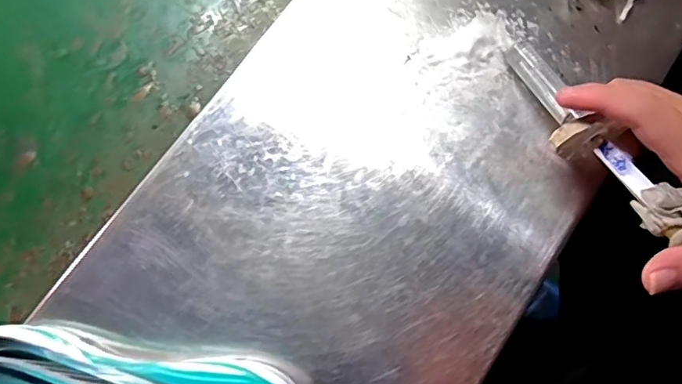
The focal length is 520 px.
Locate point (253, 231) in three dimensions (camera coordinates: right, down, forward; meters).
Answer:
(-0.051, 0.023, 0.331)

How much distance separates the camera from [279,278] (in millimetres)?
326

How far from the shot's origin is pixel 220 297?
326 millimetres

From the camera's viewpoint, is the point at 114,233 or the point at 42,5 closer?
the point at 114,233

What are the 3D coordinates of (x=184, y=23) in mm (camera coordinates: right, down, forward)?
(-110, -121, 386)

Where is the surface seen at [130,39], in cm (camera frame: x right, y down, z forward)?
(-14.6, -10.9, 38.8)

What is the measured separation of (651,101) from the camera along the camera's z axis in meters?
0.231

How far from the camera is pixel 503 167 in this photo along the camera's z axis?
32.3 centimetres

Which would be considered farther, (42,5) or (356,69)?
(42,5)

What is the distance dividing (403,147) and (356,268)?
0.080m

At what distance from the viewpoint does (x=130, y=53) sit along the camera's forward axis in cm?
38.7

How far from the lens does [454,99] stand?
1.081 ft

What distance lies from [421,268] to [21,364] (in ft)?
0.680

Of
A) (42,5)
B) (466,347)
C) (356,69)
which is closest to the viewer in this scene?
(466,347)

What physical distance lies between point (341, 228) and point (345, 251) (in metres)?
0.014

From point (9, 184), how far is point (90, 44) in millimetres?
106

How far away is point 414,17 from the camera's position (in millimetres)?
342

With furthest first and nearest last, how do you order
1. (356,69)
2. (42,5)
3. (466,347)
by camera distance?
(42,5) > (356,69) > (466,347)

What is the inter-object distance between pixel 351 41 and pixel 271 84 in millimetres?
60

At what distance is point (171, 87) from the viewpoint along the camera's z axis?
382 mm

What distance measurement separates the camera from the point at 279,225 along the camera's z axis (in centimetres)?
33.0

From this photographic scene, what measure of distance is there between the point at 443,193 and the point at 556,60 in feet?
0.392

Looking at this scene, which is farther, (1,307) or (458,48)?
(1,307)
